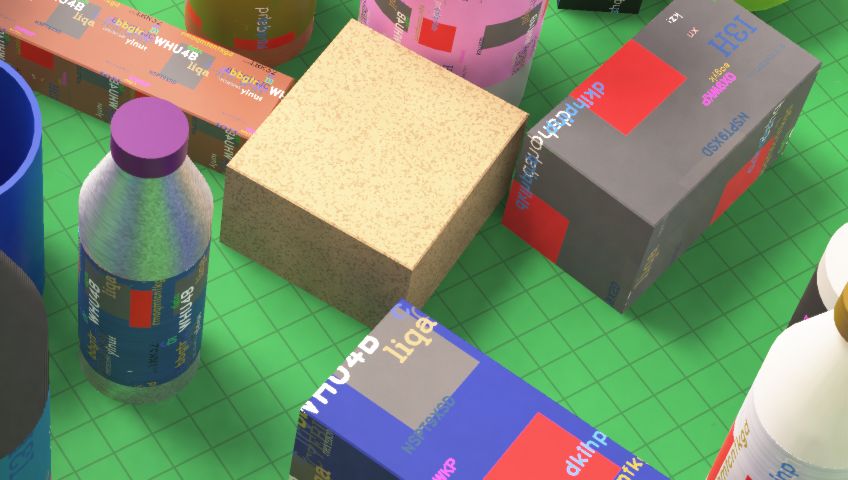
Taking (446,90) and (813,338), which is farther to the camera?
(446,90)

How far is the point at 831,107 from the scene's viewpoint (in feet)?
3.625

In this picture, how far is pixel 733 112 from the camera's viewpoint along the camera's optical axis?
0.999 meters

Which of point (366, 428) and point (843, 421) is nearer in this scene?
point (843, 421)

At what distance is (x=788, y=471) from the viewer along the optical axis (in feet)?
2.824

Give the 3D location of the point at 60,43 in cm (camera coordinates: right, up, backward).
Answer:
(-17.1, 9.2, -101.7)

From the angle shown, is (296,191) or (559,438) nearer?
(559,438)

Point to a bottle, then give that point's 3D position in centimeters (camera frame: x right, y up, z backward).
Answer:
(143, 257), at (-11.1, -0.7, -86.0)

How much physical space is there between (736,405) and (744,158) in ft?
0.383

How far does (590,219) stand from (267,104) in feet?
0.527

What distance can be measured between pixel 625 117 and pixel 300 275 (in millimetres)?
165

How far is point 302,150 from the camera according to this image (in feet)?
3.177

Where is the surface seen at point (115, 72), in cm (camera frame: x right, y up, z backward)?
(-14.4, 7.8, -101.1)

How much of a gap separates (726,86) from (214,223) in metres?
0.247

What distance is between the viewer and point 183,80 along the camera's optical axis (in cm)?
101.4

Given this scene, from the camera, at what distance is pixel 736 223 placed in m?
1.054

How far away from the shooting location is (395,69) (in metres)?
1.002

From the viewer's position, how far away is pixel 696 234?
1037mm
